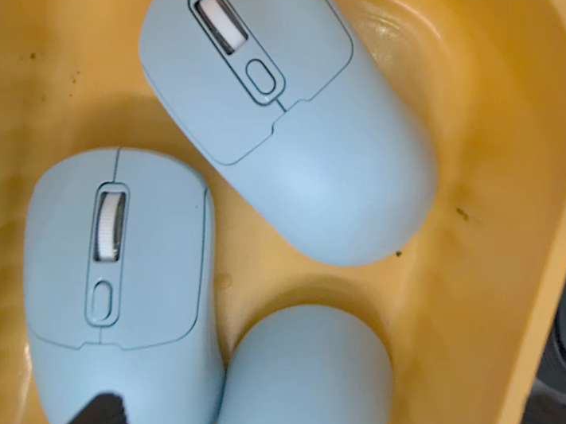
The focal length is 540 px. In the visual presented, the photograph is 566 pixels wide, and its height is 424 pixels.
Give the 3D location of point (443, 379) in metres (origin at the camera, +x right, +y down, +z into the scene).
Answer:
(0.051, 0.048, 0.172)

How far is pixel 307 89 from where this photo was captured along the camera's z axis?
141 mm

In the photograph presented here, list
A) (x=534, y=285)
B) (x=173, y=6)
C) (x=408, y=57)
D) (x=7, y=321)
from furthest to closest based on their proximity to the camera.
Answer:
(x=7, y=321), (x=408, y=57), (x=173, y=6), (x=534, y=285)

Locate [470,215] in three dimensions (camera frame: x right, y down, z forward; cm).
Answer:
(6.0, 0.0, 16.7)

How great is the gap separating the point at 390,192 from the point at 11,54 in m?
0.117

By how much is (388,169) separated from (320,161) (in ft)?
0.069

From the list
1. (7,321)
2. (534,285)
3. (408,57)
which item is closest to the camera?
(534,285)

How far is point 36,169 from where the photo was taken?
0.606ft

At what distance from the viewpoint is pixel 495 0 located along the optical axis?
12.9cm

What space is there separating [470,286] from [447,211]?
2.9 centimetres

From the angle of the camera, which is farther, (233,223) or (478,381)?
(233,223)

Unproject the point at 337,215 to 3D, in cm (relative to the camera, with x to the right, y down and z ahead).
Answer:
(1.6, 0.0, 15.6)

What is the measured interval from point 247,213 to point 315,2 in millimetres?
74

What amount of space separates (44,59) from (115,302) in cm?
7.5

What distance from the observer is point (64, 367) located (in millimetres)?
168

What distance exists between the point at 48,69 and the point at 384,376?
148mm

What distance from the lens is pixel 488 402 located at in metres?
0.143

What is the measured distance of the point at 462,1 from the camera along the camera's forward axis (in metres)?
0.148

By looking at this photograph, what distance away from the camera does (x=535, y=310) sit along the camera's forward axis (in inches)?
5.07

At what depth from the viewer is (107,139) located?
18.5cm

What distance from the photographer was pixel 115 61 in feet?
0.584

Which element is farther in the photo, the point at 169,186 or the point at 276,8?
the point at 169,186

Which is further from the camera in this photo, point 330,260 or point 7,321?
point 7,321
